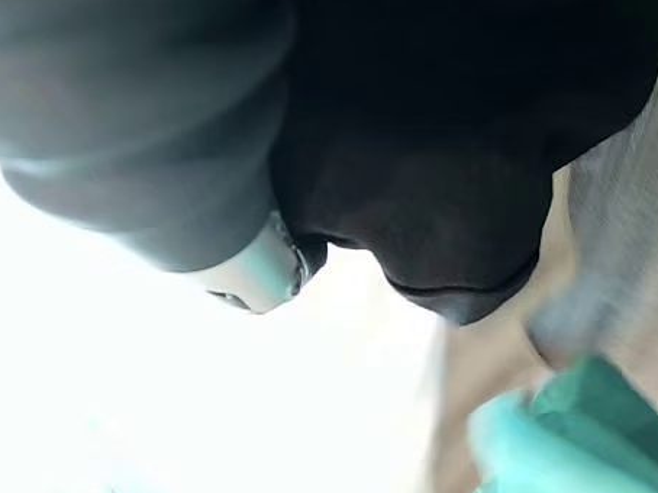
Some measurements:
the surface at (609, 128) or the dark cover @ (92, 63) farther away: the surface at (609, 128)
the surface at (292, 100) z distance from camera: 99 millimetres
true distance the dark cover @ (92, 63) to the surface at (115, 96): 5 millimetres
sensor-to-surface at (260, 148) distance: 90 millimetres
the surface at (35, 89) camera depth: 66 millimetres
